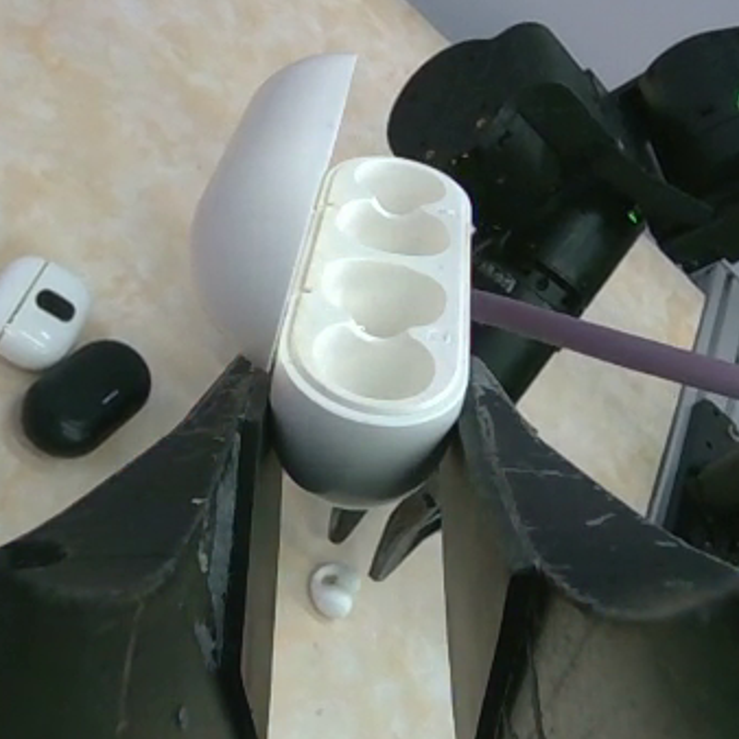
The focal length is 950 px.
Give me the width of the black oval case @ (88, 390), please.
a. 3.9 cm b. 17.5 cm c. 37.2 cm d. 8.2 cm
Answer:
a
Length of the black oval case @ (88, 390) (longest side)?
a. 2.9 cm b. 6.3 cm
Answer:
b
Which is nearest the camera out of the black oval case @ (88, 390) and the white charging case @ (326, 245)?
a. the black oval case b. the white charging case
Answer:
b
